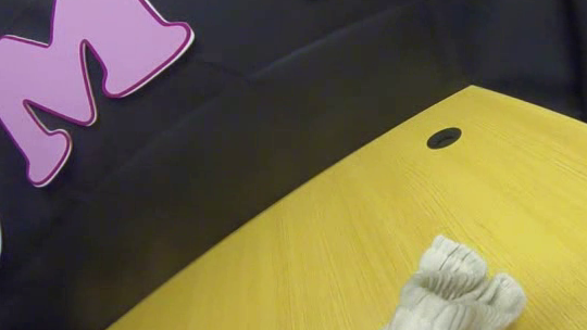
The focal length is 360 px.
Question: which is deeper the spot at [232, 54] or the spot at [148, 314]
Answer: the spot at [148, 314]

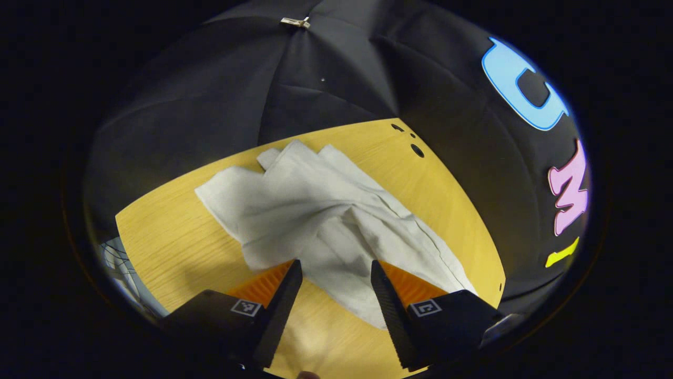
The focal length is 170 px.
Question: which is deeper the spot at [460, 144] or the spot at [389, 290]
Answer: the spot at [460, 144]

